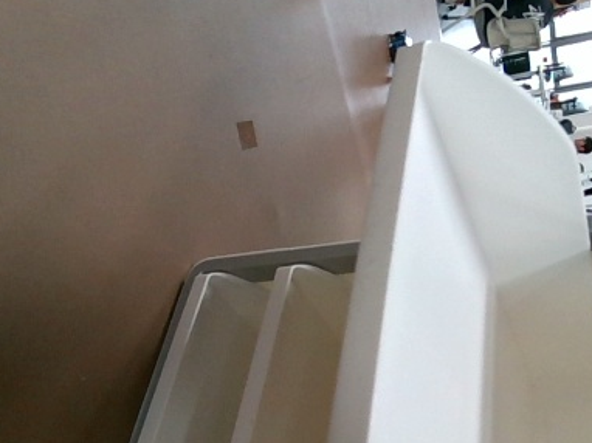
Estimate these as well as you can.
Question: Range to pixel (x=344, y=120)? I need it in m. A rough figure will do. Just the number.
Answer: 0.80

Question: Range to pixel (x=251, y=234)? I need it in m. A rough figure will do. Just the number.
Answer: 0.54

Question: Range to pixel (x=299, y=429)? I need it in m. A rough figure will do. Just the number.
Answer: 0.33

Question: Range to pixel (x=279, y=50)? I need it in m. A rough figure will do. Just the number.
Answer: 0.64

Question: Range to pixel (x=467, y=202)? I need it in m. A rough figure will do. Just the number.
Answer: 0.33

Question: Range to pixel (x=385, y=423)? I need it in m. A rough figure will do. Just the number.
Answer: 0.20

